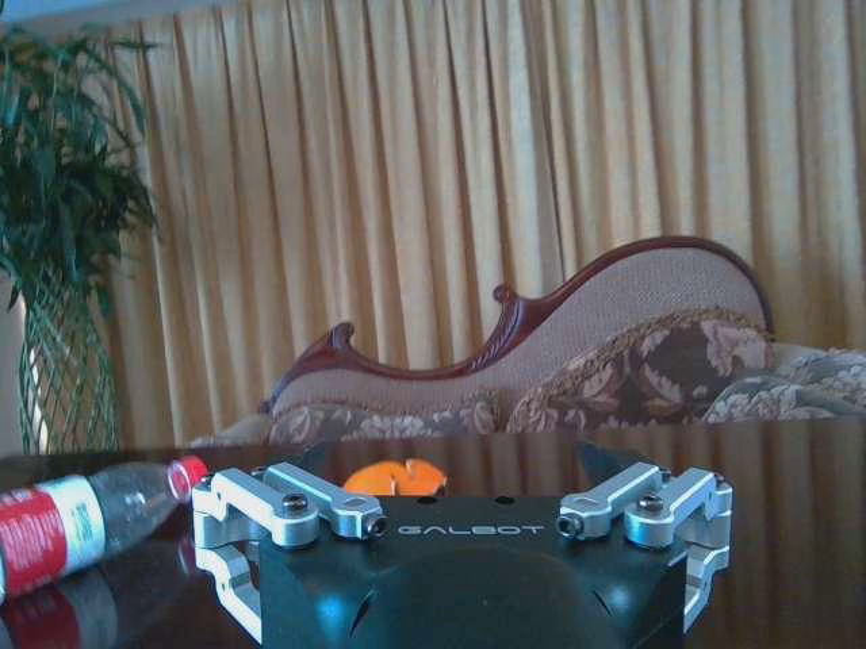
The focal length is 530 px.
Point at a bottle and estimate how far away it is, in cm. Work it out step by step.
Pixel: (64, 523)
Opposite edges: (80, 476), (110, 554)
Apparent size = √((110 − 80)² + (554 − 476)²) = 84 px
True size ≈ 5.8 cm
Distance from the camera = focal length × true size / apparent size = 530 × 5.8 / 84 = 36.6 cm
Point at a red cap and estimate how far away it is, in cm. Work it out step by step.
Pixel: (187, 469)
Opposite edges: (173, 491), (197, 457)
Apparent size = √((197 − 173)² + (491 − 457)²) = 42 px
True size ≈ 3.3 cm
Distance from the camera = focal length × true size / apparent size = 530 × 3.3 / 42 = 41.6 cm
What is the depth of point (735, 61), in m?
2.082
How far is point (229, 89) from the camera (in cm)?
239.7
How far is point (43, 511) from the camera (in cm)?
33.5
